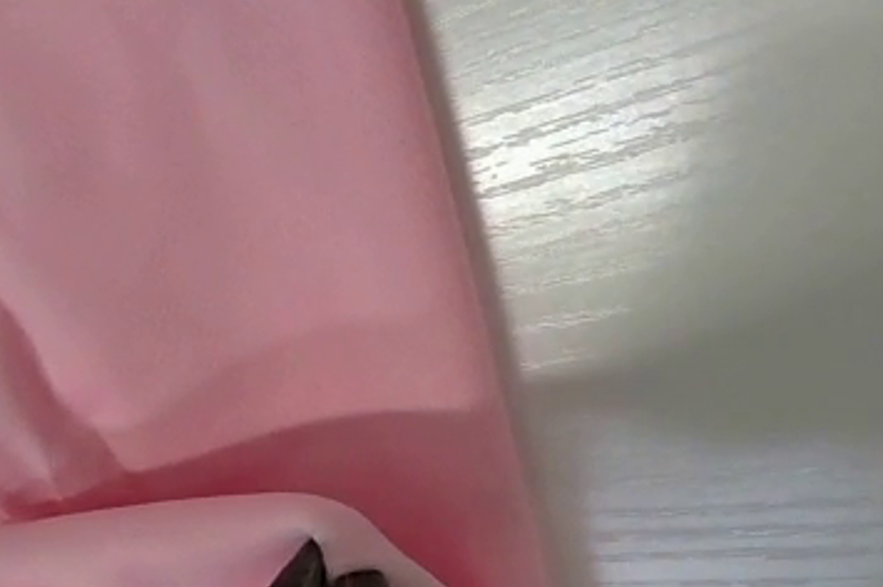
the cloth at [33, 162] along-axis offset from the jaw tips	7cm
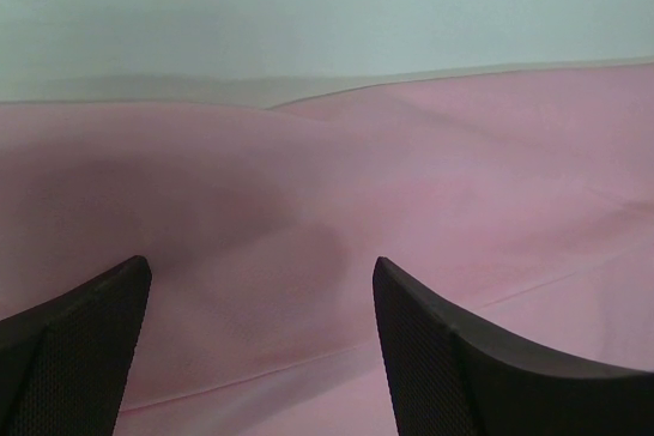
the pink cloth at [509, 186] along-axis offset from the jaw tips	7cm
